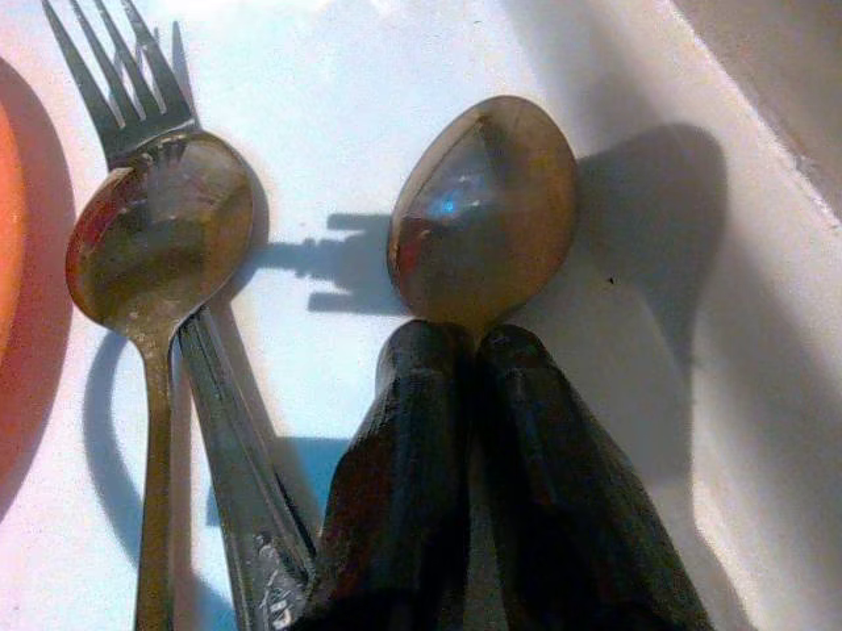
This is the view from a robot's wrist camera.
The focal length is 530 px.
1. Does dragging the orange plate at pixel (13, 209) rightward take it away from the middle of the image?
no
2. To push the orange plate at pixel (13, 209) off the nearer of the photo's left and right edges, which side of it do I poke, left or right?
right
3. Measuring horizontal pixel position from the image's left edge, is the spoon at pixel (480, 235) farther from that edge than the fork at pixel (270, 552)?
yes
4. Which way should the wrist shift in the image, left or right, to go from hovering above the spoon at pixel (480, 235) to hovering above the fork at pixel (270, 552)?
left
